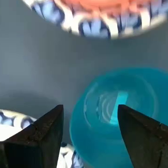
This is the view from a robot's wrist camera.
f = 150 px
Let me know the depth of the point at (123, 53). (in m) Number only. -> 0.176
Let me know the depth of the small teal plastic bowl at (142, 95). (in m) Number only. -> 0.190
Let me know the depth of the point at (68, 15). (in m) Number only. -> 0.120
